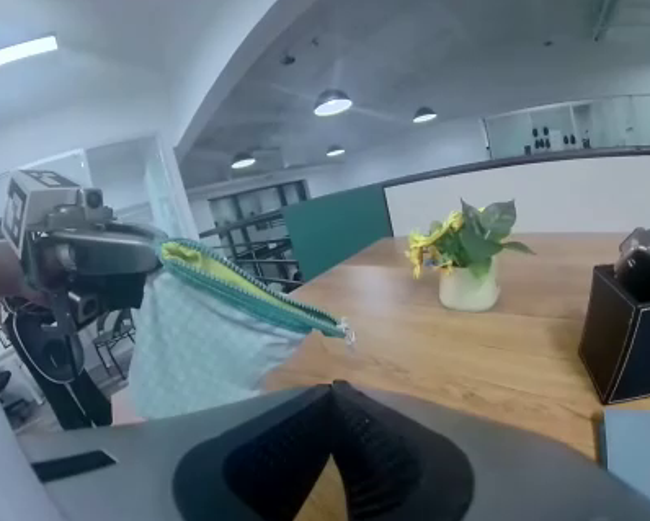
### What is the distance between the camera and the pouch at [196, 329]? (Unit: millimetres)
174 mm.

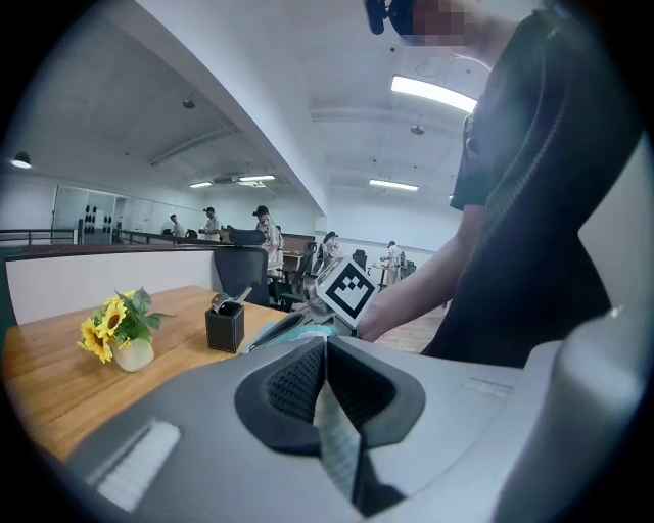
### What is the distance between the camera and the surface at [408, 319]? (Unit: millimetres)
231 mm.

